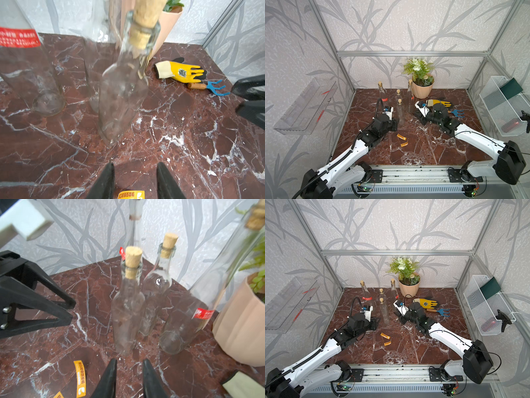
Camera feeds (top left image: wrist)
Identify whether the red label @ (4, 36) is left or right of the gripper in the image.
left
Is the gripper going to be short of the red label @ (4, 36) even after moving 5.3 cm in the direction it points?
Yes
